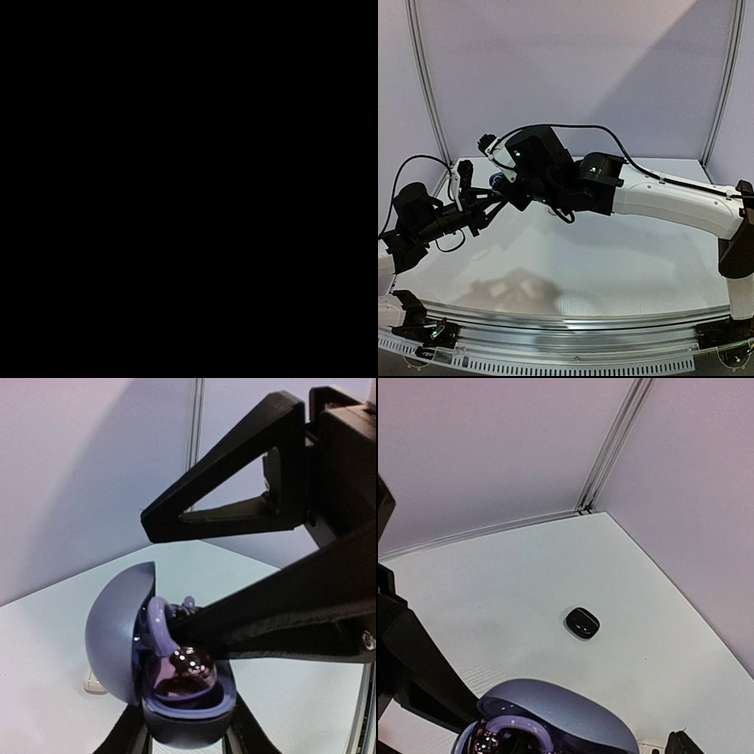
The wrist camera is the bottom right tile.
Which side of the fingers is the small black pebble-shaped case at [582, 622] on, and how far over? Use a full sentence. Taken left-right from the claw, the small black pebble-shaped case at [582, 622] is located 0.018 metres to the left.
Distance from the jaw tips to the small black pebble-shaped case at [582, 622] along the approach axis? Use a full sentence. Moving straight along its axis, the tool tip reaches the level of the small black pebble-shaped case at [582, 622] after 0.366 metres.
